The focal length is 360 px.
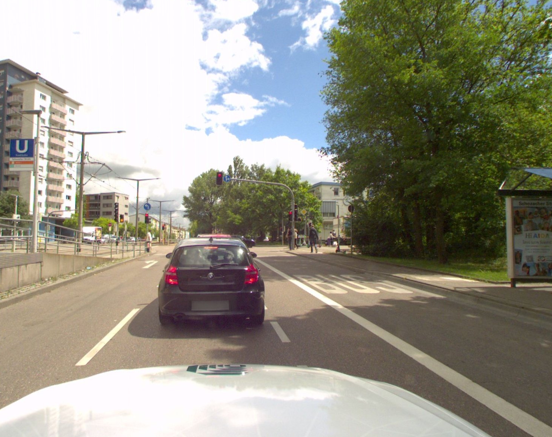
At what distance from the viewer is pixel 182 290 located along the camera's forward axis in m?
5.14

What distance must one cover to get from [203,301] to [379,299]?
14.9 feet

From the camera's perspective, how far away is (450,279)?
11.1 m

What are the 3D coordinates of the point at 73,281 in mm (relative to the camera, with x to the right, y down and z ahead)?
(-6189, 1889, 10098)

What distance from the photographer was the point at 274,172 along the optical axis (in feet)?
239

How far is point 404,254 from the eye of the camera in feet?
69.6

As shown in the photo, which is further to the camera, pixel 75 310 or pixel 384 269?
pixel 384 269

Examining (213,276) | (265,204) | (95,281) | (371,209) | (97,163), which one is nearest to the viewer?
(213,276)

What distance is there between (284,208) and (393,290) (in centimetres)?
4778

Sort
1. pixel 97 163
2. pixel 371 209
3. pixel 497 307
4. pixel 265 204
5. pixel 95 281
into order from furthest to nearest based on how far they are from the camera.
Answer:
pixel 265 204 → pixel 97 163 → pixel 371 209 → pixel 95 281 → pixel 497 307

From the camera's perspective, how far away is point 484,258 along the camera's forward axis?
18.1 m

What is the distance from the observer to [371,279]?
11.9 meters

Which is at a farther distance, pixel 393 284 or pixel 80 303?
pixel 393 284

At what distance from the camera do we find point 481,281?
11.1m

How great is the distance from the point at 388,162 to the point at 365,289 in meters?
6.87

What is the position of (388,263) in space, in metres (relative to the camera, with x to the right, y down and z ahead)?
(4.59, 1.89, 16.50)

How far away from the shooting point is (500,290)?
913 cm

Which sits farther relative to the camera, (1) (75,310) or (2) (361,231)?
(2) (361,231)

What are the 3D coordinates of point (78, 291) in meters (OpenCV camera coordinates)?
(-5.07, 1.83, 8.49)

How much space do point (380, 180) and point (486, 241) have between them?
5870 millimetres

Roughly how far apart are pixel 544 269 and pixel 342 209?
55.9 metres

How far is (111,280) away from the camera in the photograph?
10.8 metres

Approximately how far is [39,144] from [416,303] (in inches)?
406
